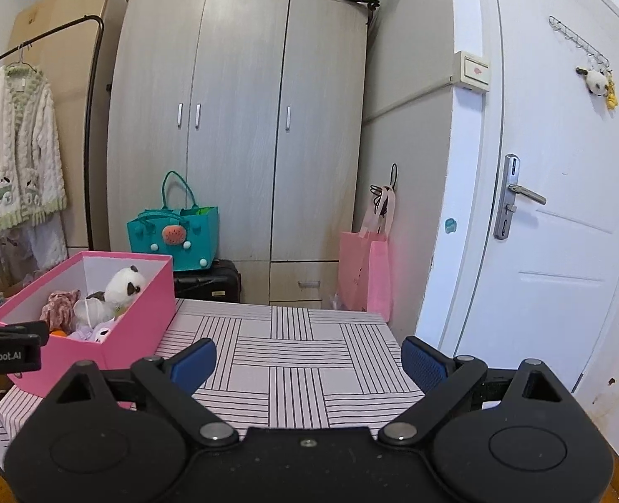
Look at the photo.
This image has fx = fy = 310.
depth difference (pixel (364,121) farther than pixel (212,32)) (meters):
0.35
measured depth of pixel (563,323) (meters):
0.81
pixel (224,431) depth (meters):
0.05
